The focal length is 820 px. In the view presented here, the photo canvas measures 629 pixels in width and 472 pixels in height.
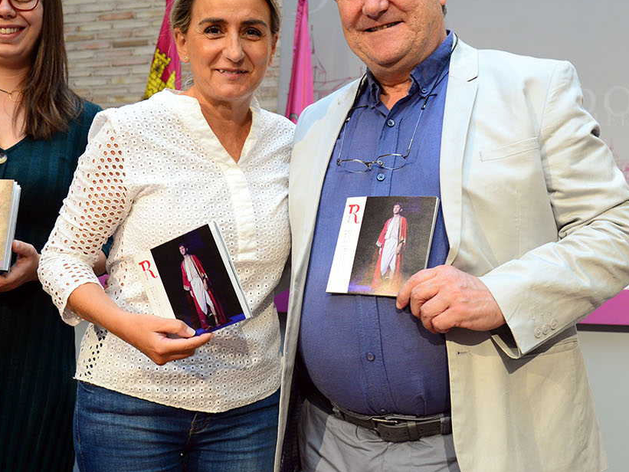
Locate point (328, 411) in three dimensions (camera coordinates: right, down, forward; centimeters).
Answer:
(3, 35, 163)

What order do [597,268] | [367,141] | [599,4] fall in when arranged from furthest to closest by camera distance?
[599,4] → [367,141] → [597,268]

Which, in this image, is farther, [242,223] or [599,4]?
[599,4]

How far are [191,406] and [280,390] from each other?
20cm

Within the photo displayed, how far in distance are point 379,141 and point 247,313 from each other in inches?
17.8

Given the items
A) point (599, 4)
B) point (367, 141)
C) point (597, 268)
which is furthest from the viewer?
point (599, 4)

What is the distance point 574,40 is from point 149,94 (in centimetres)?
282

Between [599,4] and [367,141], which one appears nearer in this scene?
[367,141]

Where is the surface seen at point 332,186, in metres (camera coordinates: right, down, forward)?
(0.03, -0.10, 1.62)

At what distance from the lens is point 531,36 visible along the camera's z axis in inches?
208

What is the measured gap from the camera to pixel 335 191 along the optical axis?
1607 mm

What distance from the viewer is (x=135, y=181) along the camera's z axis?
1544 millimetres

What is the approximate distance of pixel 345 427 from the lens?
61.7 inches

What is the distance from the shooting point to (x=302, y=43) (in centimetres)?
552

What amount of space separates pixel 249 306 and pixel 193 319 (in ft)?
0.54

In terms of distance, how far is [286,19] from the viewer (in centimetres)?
586

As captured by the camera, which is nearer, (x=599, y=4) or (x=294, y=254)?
(x=294, y=254)

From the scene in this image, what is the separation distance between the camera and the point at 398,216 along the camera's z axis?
1395 millimetres

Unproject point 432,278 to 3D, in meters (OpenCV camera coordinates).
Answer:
(0.19, 0.07, 1.33)

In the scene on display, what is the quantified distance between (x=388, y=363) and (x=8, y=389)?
2.93 feet

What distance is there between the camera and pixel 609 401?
2.28 metres

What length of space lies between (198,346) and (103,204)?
35 cm

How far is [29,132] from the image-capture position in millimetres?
1915
